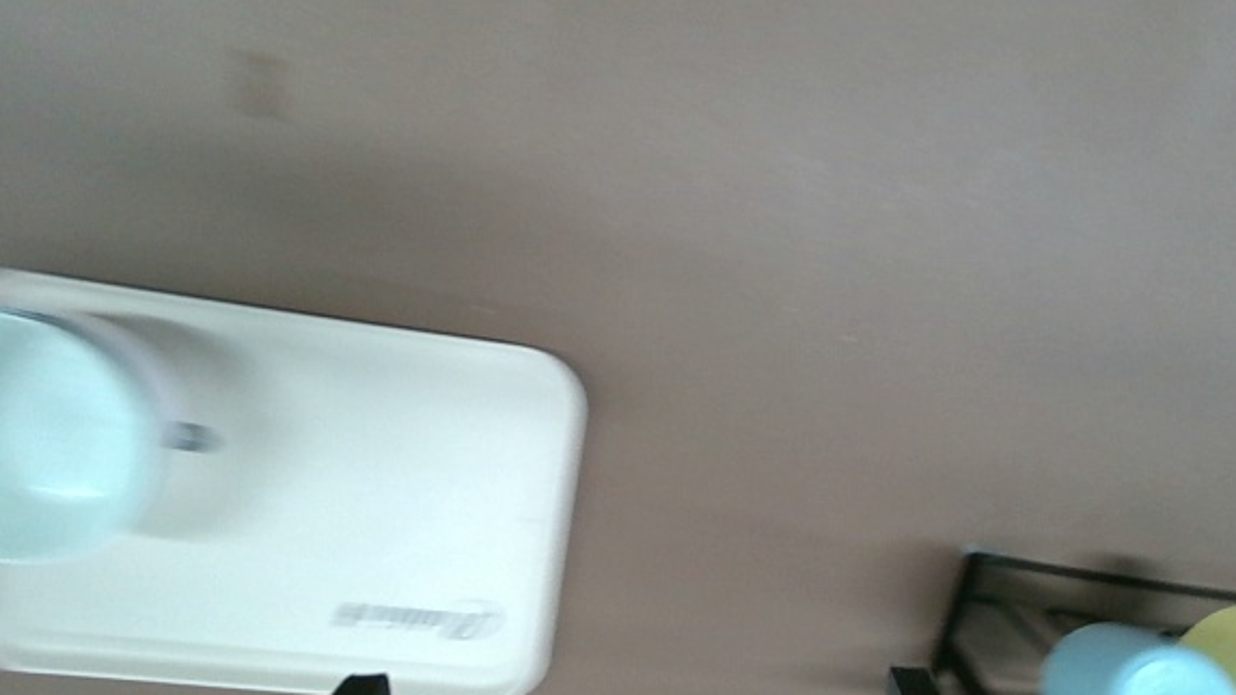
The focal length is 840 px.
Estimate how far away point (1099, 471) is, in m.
0.52
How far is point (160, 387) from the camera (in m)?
0.42
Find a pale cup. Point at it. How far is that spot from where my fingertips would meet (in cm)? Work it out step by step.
Where the fingertips would meet: pixel (644, 686), depth ~ 16.4 cm
Pale cup: pixel (65, 439), depth ~ 41.2 cm
Forward = object depth - fingertip depth = 41.2 - 16.4 = 24.8 cm
Right of the fingertips ~ -30.4 cm
Down from the fingertips ~ -2.8 cm
Straight-line distance = sqrt(forward**2 + right**2 + down**2) = sqrt(24.8**2 + (-30.4)**2 + (-2.8)**2) = 39.3 cm
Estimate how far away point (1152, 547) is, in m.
0.53
